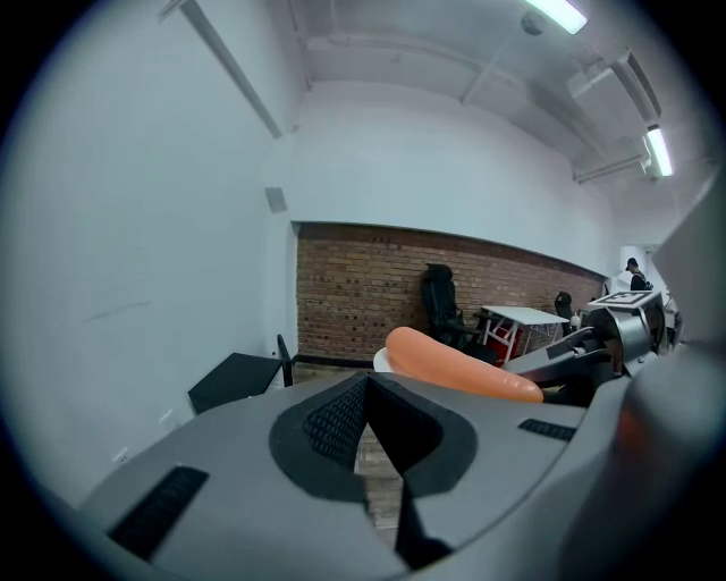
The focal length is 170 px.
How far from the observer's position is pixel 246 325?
1065 millimetres

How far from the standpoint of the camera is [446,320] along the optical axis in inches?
54.90

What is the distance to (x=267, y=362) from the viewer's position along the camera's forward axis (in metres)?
0.88

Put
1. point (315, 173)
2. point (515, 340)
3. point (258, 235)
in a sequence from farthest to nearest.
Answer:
point (515, 340) → point (315, 173) → point (258, 235)

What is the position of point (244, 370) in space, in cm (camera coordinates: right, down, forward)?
(-65.7, 44.1, 75.6)

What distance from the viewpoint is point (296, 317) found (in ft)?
5.36

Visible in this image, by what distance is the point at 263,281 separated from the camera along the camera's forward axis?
1303 millimetres

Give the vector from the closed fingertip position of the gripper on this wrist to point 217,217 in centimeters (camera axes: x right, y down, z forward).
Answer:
(-81.4, -44.1, 60.0)

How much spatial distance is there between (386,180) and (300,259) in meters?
1.07

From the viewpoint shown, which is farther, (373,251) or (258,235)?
(373,251)

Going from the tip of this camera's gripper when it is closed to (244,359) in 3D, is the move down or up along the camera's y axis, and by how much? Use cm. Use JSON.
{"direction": "down", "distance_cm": 36.7}

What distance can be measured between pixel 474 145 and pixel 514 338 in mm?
1972

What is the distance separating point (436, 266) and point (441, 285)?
19.0 cm

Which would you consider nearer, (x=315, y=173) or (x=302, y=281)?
(x=315, y=173)

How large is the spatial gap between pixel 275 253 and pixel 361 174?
1010 millimetres

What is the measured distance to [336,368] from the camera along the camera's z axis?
168.0 centimetres

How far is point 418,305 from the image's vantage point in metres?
1.68

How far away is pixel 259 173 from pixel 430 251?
1.63 metres

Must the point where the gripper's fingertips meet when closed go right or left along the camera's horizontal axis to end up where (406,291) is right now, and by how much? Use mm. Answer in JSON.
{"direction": "right", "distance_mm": 389}

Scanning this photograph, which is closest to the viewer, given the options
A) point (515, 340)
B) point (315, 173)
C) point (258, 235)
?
point (258, 235)

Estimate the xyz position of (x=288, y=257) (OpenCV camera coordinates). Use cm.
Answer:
(-68.4, -28.1, 141.4)

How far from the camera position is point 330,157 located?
1.28 meters

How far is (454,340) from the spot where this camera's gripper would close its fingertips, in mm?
1243

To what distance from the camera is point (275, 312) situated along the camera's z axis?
139.7 centimetres

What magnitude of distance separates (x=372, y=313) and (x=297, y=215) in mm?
1146

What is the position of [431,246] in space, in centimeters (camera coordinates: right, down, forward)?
(64.5, -41.7, 160.4)
